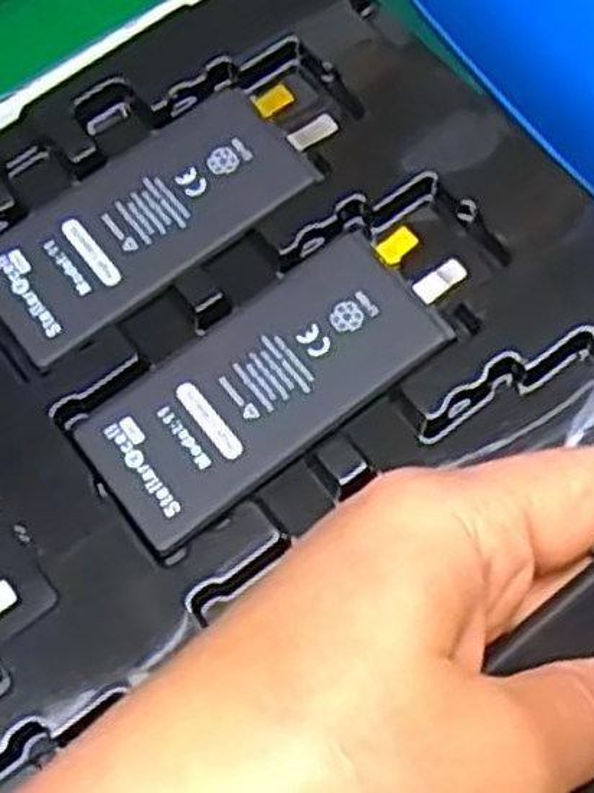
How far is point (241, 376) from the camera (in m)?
0.285
